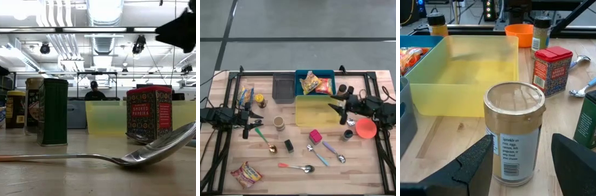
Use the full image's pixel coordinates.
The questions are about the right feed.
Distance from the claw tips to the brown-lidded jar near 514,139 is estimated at 7.0cm.
